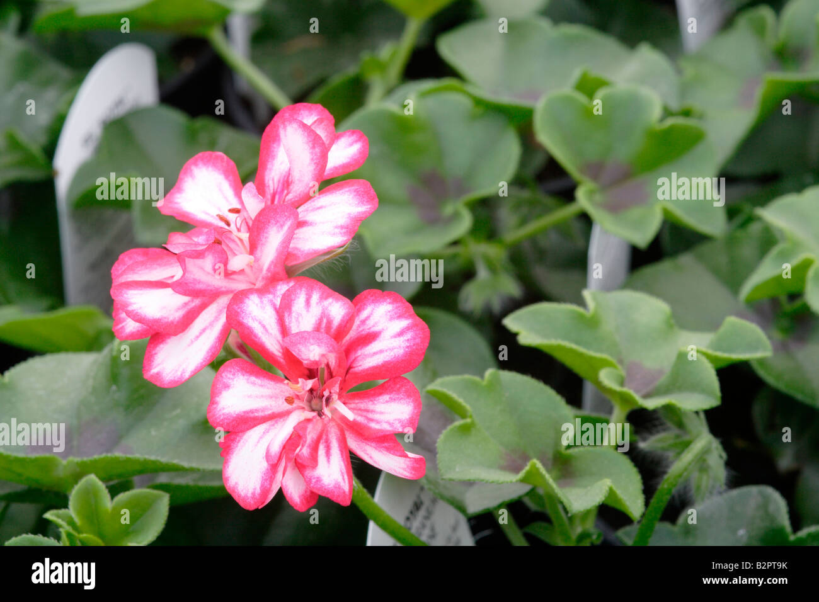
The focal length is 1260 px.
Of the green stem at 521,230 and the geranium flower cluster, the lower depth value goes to the geranium flower cluster.
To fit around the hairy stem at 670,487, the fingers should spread 0.003 m.
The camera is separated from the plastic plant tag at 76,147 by 0.353 m.
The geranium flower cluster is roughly 0.064 m across.
